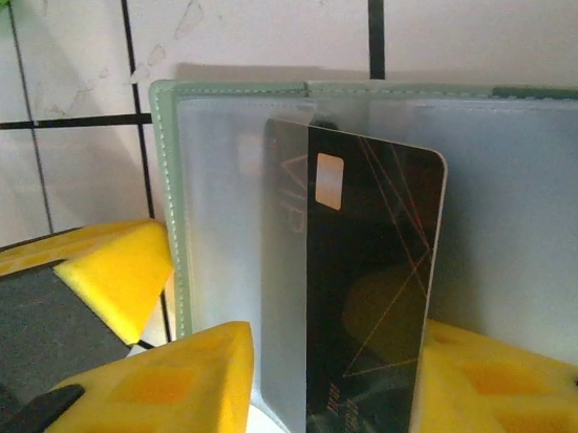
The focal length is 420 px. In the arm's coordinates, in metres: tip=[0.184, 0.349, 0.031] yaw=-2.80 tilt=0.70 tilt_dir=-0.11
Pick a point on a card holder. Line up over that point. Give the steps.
Card holder: pixel (568, 207)
Where the gripper would land: (325, 342)
Offset right in the image ~ 0.043 m
Offset up in the image ~ 0.035 m
Image right, in the arm's axes = (cos(yaw), sin(yaw)) = (cos(-2.80), sin(-2.80)) = (-0.942, -0.335)
Image up, in the arm's axes = (-sin(yaw), cos(yaw)) = (0.335, -0.942)
Move = offset right * image right + offset up * image up = 0.043 * (-0.942, -0.335) + 0.035 * (0.335, -0.942) = (-0.029, -0.047) m
New position = tip + move = (0.184, 0.349) + (-0.029, -0.047) = (0.155, 0.302) m
Distance to move = sqrt((-0.029)**2 + (-0.047)**2) = 0.055 m
Lined up already (within 0.02 m)? 0.055 >= 0.02, so no
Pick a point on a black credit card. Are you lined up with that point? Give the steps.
Black credit card: pixel (368, 280)
Where the gripper would land: (325, 342)
Offset right in the image ~ 0.012 m
Offset up in the image ~ 0.019 m
Image right, in the arm's axes = (cos(yaw), sin(yaw)) = (cos(-2.80), sin(-2.80)) = (-0.942, -0.335)
Image up, in the arm's axes = (-sin(yaw), cos(yaw)) = (0.335, -0.942)
Move = offset right * image right + offset up * image up = 0.012 * (-0.942, -0.335) + 0.019 * (0.335, -0.942) = (-0.005, -0.022) m
New position = tip + move = (0.184, 0.349) + (-0.005, -0.022) = (0.179, 0.327) m
Distance to move = sqrt((-0.005)**2 + (-0.022)**2) = 0.023 m
Lined up (within 0.02 m)? 0.023 >= 0.02, so no
